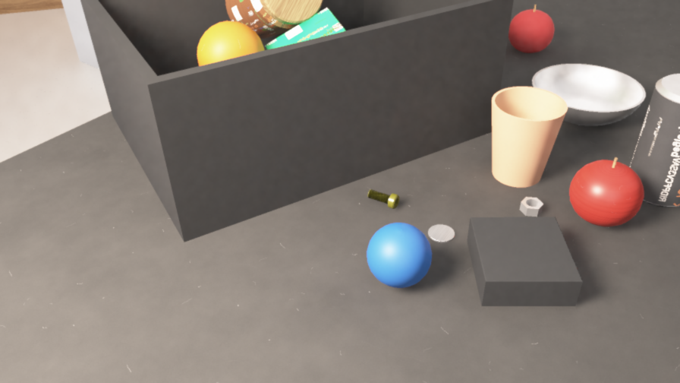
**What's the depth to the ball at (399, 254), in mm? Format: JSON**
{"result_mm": 498}

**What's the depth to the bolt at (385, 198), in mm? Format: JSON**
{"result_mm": 623}

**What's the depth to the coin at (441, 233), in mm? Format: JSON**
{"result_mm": 588}

